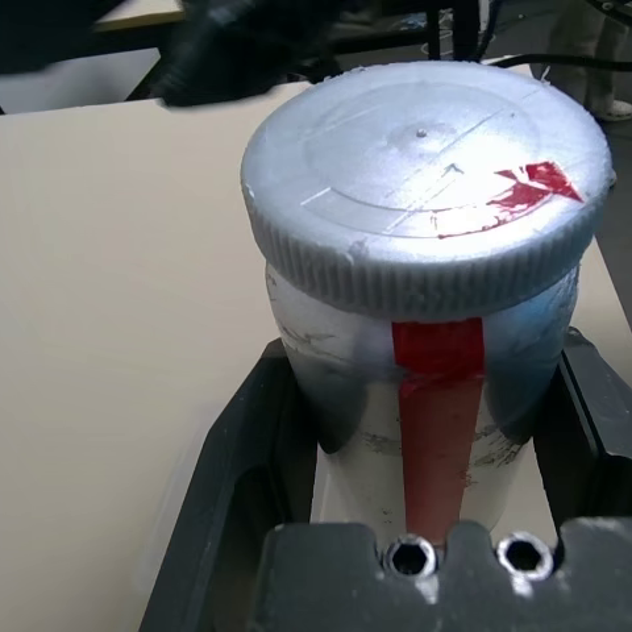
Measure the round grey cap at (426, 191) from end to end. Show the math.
Physical span ≈ 5.0 cm
Edges: (244, 191), (606, 191)
Span in the image = 606 − 244 = 362 px
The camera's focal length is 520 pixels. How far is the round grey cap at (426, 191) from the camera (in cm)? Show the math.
Distance = focal length × physical span / span in the image = 520 × 5.0 / 362 = 7.2 cm
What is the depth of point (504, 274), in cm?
6.5
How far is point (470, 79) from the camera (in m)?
0.088
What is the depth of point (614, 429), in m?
0.083
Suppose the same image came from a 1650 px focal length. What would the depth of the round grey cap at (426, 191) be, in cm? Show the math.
Distance = focal length × physical span / span in the image = 1650 × 5.0 / 362 = 22.8 cm
